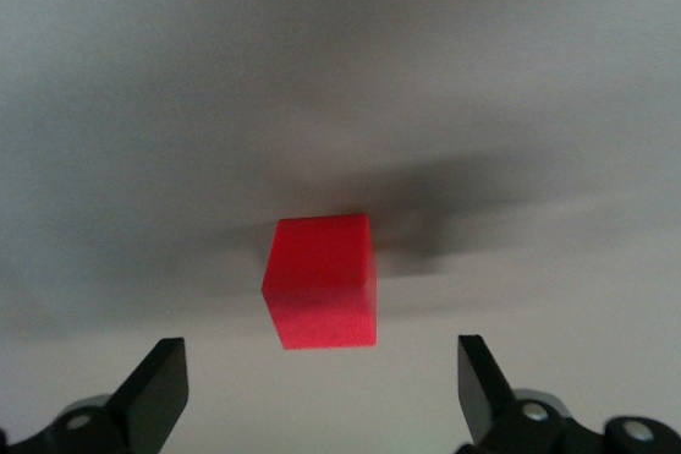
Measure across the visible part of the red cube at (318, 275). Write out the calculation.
Physical size ≈ 4.8 cm
Endpoints: (315, 218), (323, 348)
Size in the image = √((323 - 315)² + (348 - 218)²) = 130 px
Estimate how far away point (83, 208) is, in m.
0.18
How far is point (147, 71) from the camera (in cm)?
14.8
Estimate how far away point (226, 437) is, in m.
0.30
